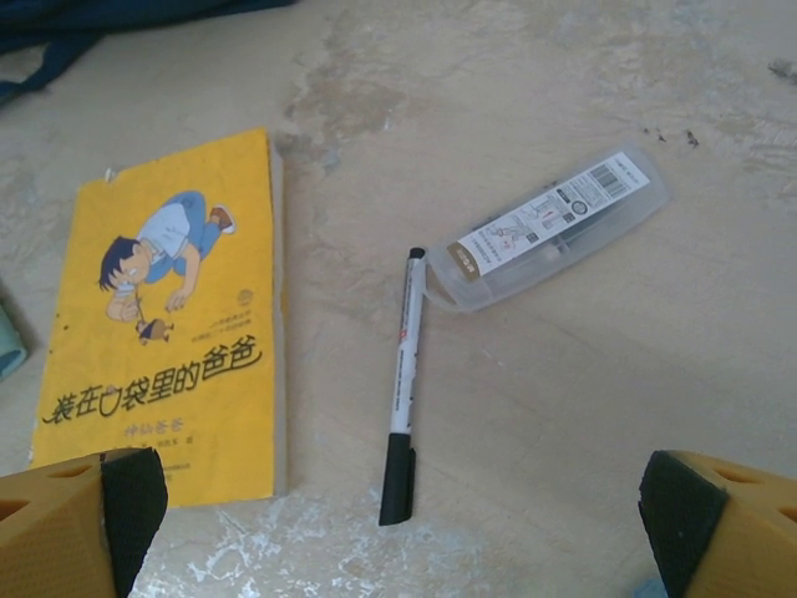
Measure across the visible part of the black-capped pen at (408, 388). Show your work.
Physical size ≈ 14.2 cm
Opposite edges: (394, 524), (424, 249)
Size in pixels = sqrt((424 - 394)^2 + (524 - 249)^2) = 277 px
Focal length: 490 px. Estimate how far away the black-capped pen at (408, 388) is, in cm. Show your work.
Depth = focal length * physical size / size in pixels = 490 * 14.2 / 277 = 25.1 cm
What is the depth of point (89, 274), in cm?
29.8
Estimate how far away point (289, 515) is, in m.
0.24
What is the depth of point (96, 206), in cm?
31.7
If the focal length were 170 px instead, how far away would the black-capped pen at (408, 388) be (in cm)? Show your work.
Depth = focal length * physical size / size in pixels = 170 * 14.2 / 277 = 8.7 cm
